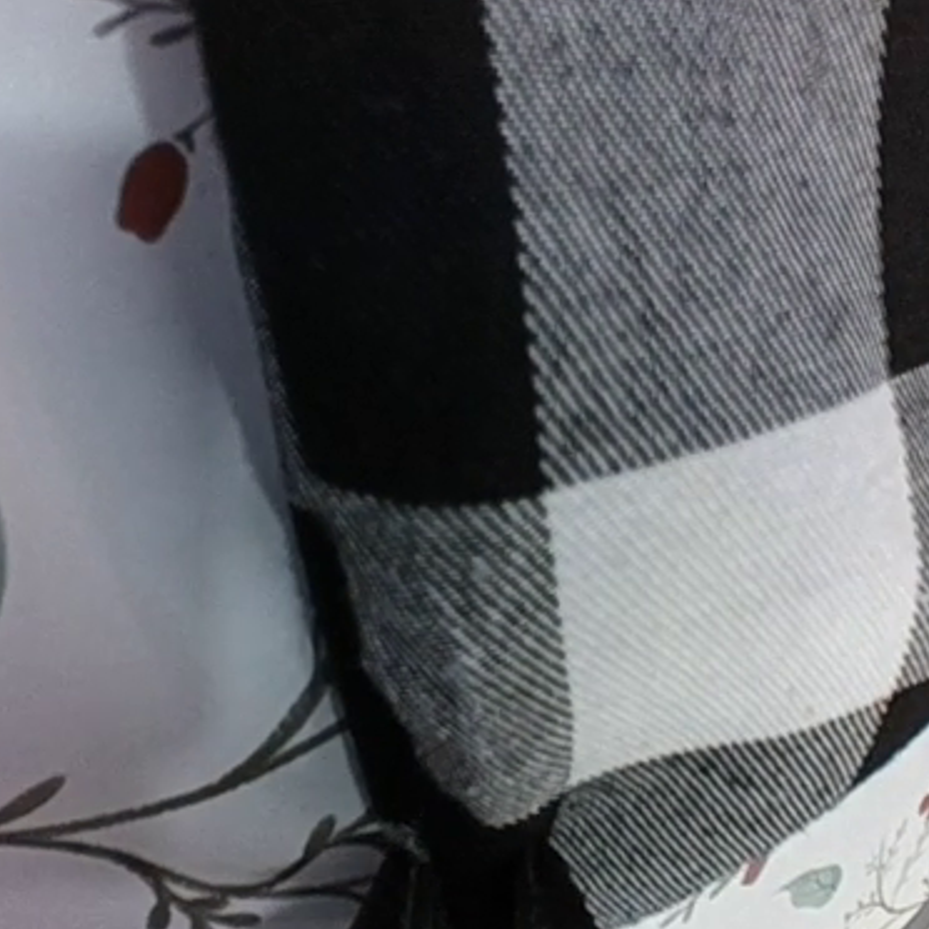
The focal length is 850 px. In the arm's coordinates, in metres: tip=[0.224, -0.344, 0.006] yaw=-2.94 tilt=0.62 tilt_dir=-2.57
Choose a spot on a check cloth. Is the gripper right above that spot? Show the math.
Check cloth: pixel (705, 208)
Where the gripper would land: (474, 876)
Error right in the picture ~ 0.006 m
Error up in the picture ~ 0.075 m
Picture right, in the arm's axes = (cos(yaw), sin(yaw)) = (cos(-2.94), sin(-2.94)) = (-0.980, -0.200)
Picture up, in the arm's axes = (-sin(yaw), cos(yaw)) = (0.200, -0.980)
Move = error right * picture right + error up * picture up = 0.006 * (-0.980, -0.200) + 0.075 * (0.200, -0.980) = (0.009, -0.075) m
New position = tip + move = (0.224, -0.344) + (0.009, -0.075) = (0.233, -0.419) m
Distance to move = sqrt(0.009**2 + (-0.075)**2) = 0.076 m
Lined up (within 0.02 m)? 0.076 >= 0.02, so no
